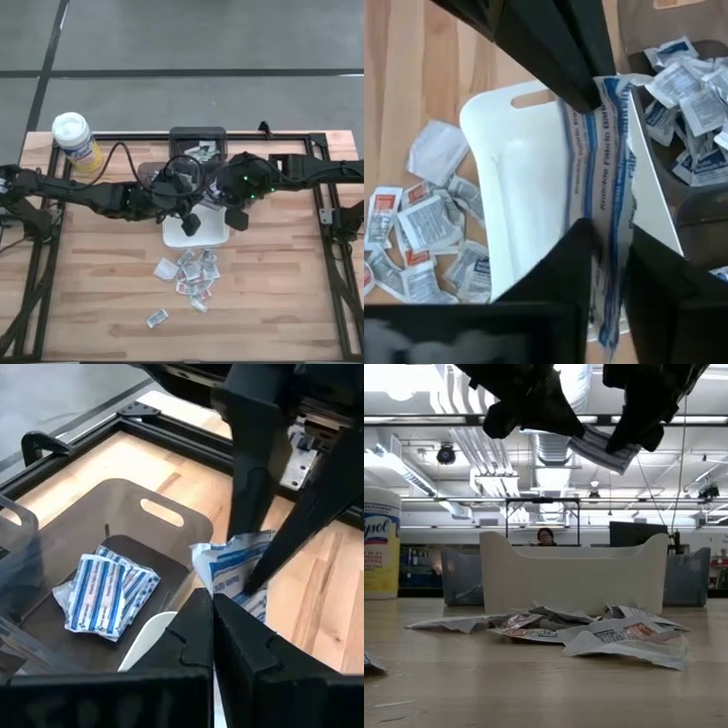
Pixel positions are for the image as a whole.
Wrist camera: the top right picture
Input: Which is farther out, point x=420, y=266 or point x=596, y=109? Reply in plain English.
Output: Farther: point x=420, y=266
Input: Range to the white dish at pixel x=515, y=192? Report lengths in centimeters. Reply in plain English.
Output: Somewhere near 32.8 centimeters.
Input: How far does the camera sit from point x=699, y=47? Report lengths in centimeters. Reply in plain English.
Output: About 34.3 centimeters from the camera.
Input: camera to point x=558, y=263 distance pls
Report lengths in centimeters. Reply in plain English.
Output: 7.4 centimeters.
